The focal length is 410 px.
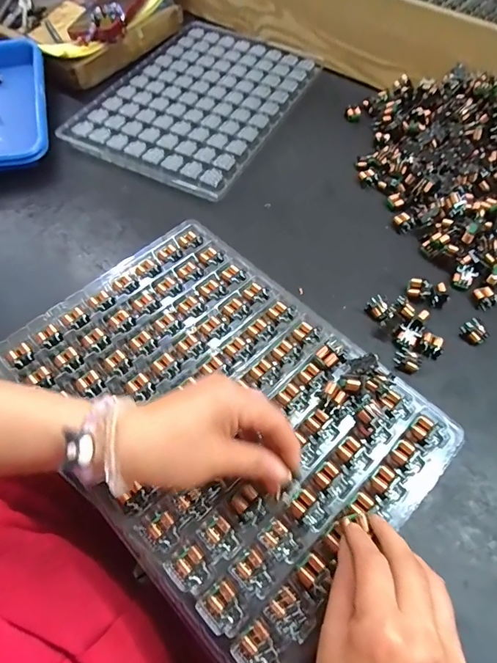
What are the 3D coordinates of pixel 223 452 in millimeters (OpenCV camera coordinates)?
(-15, 72, 242)

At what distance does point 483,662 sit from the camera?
10.74 inches

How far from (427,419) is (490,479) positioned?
0.073 metres

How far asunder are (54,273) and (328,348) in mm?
297

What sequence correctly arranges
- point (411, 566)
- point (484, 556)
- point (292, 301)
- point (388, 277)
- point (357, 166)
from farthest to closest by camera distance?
point (357, 166), point (388, 277), point (292, 301), point (484, 556), point (411, 566)

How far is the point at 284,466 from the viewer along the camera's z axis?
0.263 m

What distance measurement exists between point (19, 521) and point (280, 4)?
2.537 ft

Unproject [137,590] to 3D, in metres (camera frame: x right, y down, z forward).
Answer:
(-0.098, 0.227, 0.356)

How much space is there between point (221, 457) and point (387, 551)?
11.5cm

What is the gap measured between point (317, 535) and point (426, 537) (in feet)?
0.301

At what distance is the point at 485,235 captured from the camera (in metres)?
0.438

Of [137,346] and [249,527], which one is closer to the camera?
[249,527]

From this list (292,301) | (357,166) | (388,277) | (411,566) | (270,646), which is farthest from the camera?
(357,166)

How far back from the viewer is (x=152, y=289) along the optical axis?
15.53 inches

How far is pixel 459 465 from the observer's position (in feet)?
1.111

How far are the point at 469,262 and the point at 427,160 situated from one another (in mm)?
151

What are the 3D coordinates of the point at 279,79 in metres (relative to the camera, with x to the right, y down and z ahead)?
(0.047, -0.377, 0.607)

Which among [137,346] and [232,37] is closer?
[137,346]

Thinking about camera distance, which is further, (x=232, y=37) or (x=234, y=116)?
(x=232, y=37)

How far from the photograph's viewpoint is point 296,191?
0.504m

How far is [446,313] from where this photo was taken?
419 mm

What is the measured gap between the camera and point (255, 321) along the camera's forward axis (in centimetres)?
37.6

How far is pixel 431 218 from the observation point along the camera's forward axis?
0.458m
